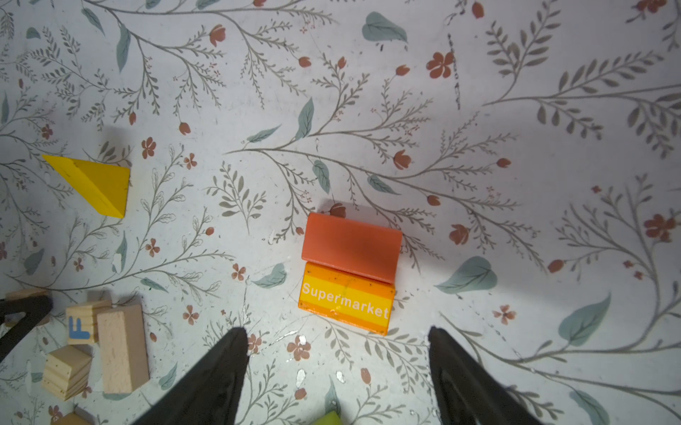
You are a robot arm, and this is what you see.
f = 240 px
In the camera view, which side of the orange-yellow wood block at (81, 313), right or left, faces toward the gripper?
Right.

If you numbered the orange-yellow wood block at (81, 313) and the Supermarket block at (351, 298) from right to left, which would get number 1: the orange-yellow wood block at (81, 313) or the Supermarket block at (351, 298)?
The Supermarket block.

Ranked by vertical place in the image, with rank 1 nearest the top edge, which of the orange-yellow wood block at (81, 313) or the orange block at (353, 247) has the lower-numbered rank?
The orange block.

